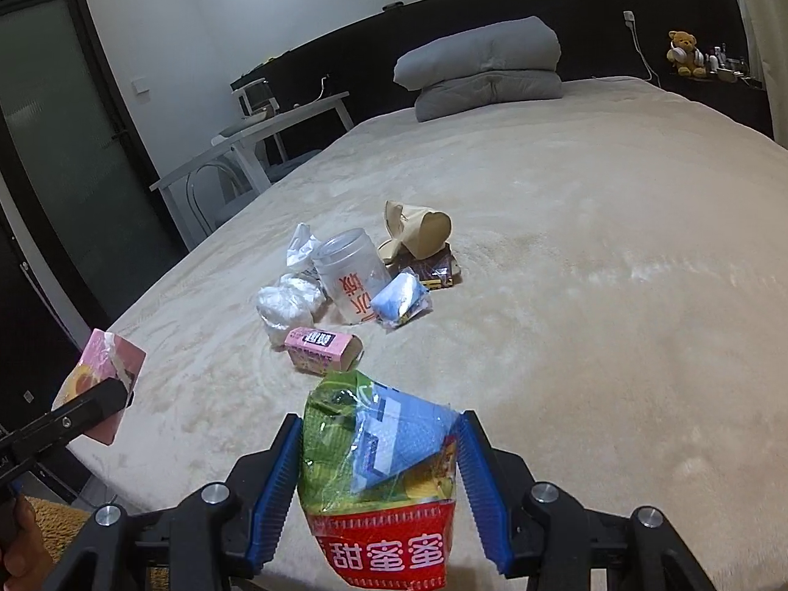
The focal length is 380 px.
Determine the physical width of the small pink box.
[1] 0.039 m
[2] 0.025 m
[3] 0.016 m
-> 1
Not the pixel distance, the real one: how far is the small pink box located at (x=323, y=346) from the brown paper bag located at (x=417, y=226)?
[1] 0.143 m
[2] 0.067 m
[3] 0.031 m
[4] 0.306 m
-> 1
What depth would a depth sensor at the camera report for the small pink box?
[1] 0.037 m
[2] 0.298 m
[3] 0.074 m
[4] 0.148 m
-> 2
